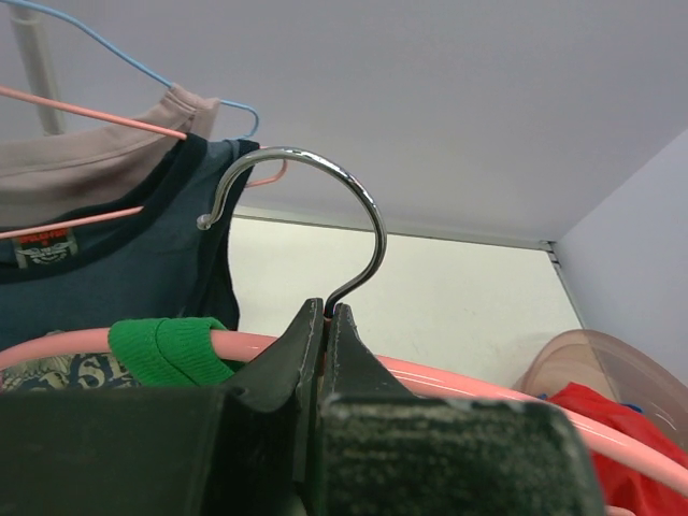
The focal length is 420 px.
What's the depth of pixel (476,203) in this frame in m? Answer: 0.866 m
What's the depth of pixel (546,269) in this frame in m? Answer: 0.951 m
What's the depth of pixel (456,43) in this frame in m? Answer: 0.581 m
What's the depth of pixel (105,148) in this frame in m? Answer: 0.334 m
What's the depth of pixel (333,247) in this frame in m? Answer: 0.799 m
